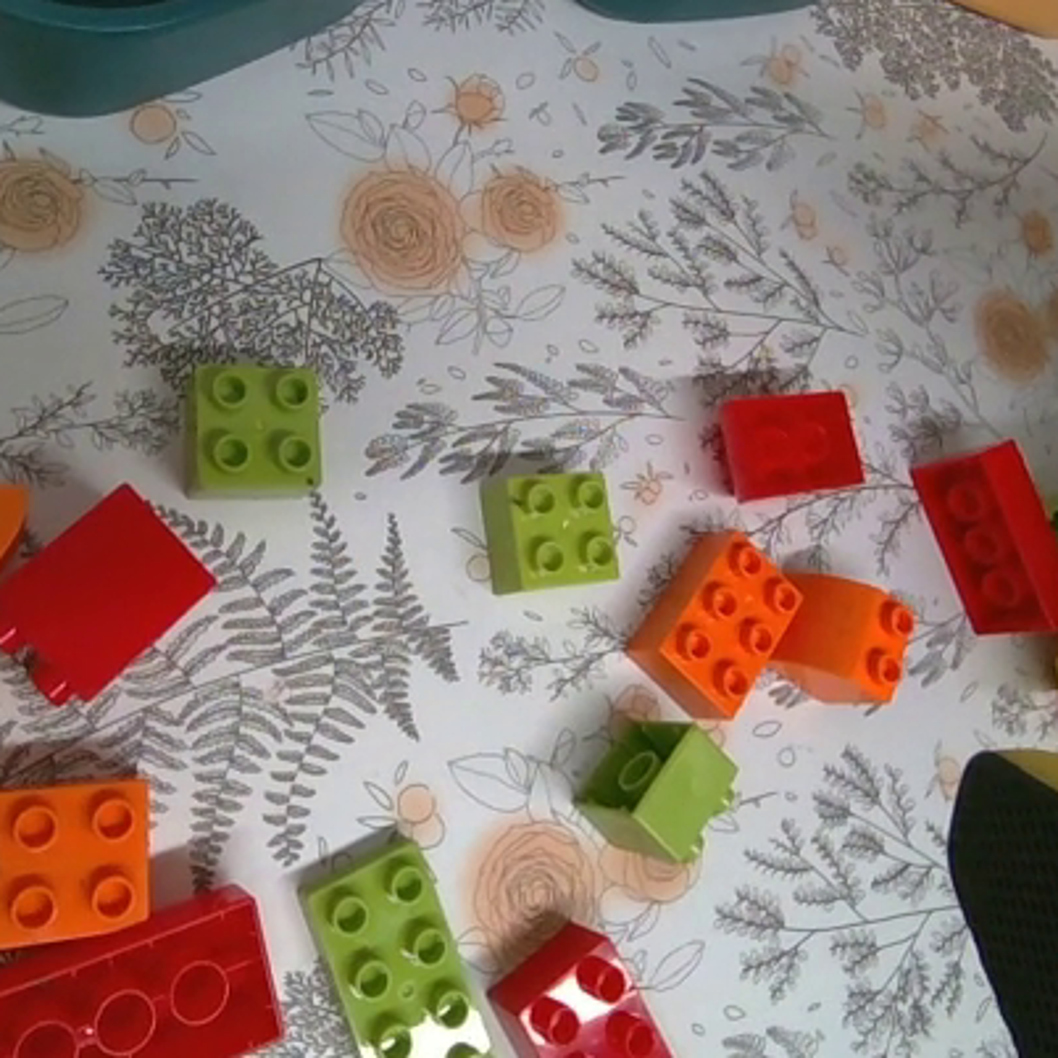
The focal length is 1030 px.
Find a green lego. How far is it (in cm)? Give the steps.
Location: (398, 954)
Edges: (333, 984), (454, 939)
Size in the image = √((454 - 333)² + (984 - 939)²) = 129 px
Physical size ≈ 3.1 cm
Distance = focal length · physical size / size in the image = 1030 · 3.1 / 129 = 24.8 cm
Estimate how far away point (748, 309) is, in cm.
35.9
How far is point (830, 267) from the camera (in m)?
0.38
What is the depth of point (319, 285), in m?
0.30
